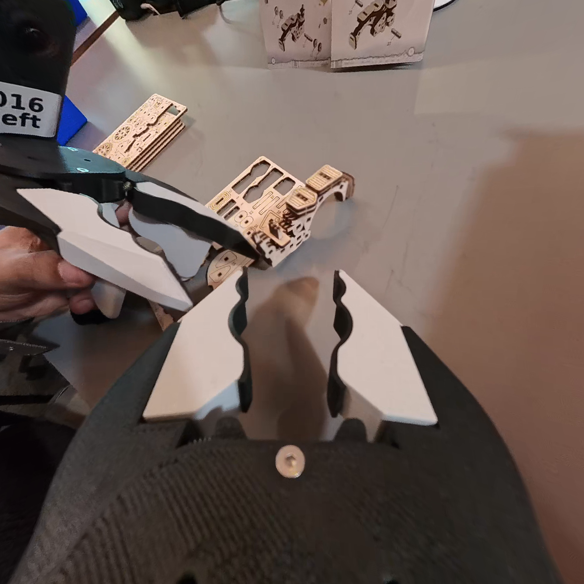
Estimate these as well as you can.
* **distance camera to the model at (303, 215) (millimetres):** 160
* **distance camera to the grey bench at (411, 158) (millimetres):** 191
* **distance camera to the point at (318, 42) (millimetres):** 255
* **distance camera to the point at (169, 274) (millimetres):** 115
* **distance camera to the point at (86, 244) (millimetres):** 110
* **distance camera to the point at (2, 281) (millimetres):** 137
